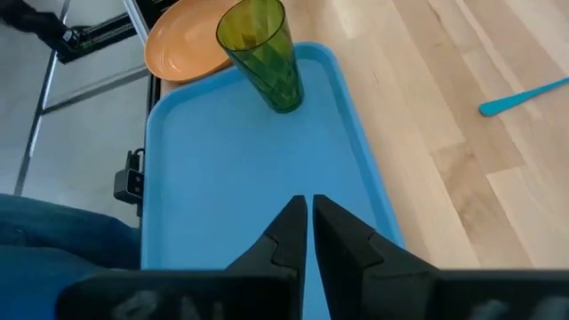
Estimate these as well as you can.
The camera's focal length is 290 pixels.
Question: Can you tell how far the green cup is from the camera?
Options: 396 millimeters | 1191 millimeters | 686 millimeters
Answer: 396 millimeters

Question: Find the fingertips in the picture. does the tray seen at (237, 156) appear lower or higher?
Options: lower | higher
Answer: higher

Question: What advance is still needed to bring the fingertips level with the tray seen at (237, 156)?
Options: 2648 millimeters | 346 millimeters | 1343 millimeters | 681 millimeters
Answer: 346 millimeters

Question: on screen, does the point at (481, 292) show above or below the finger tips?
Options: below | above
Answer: below

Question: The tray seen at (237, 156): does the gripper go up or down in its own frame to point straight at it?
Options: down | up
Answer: down

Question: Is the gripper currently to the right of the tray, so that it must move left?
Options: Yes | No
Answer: Yes

